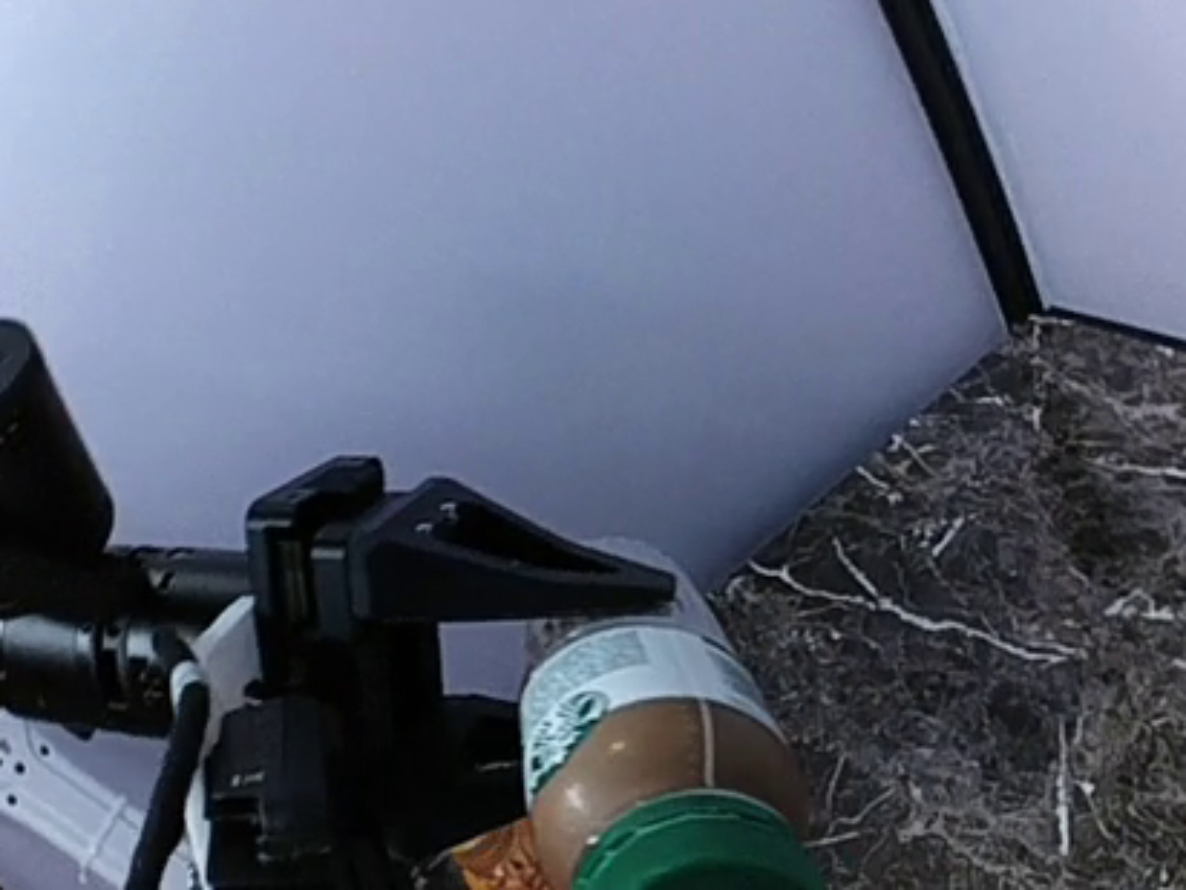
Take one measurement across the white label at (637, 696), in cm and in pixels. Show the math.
True size: about 4.8 cm
Edge pixels: (522, 729), (741, 668)
Size in pixels = sqrt((741 - 522)^2 + (729 - 668)^2) = 227 px
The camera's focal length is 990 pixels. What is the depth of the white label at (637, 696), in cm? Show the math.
Depth = focal length * true size / size in pixels = 990 * 4.8 / 227 = 20.9 cm
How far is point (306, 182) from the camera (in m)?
0.566
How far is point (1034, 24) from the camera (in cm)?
65.7
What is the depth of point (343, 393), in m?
0.622
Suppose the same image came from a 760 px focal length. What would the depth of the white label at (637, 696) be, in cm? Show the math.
Depth = focal length * true size / size in pixels = 760 * 4.8 / 227 = 16.1 cm
